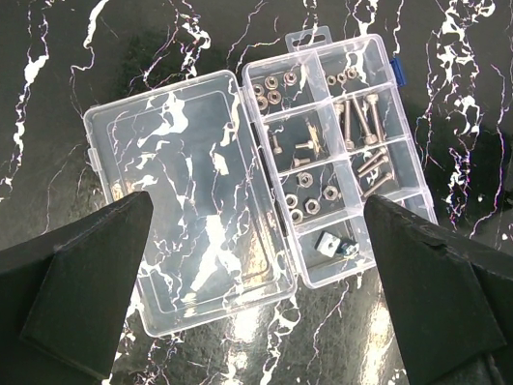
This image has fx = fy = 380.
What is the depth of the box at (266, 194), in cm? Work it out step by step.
Real size ≈ 20.7 cm
Edge pixels: (226, 71), (296, 285)
Size in the image = sqrt((296 - 226)^2 + (285 - 71)^2) = 225 px
Distance = focal length * real size / size in the image = 380 * 20.7 / 225 = 35.0 cm
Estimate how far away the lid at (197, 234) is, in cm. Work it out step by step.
Real size ≈ 21.2 cm
Edge pixels: (154, 90), (222, 316)
Size in the image = sqrt((222 - 154)^2 + (316 - 90)^2) = 236 px
Distance = focal length * real size / size in the image = 380 * 21.2 / 236 = 34.1 cm
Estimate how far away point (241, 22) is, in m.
0.359
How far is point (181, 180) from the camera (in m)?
0.339
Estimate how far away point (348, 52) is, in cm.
37.6
